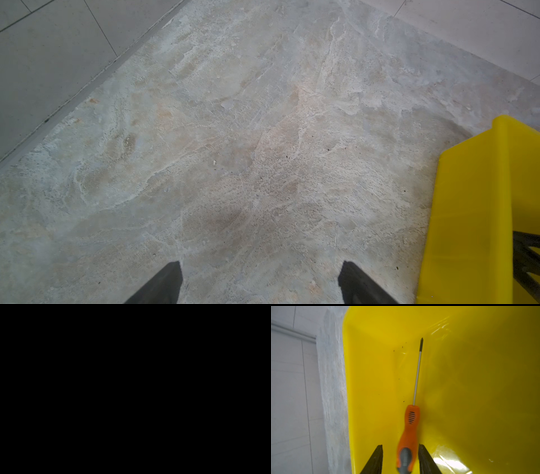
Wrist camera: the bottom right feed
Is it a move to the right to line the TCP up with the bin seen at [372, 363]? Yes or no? No
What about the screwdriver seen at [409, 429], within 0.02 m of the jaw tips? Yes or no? No
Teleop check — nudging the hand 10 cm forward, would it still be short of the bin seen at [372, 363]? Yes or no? No
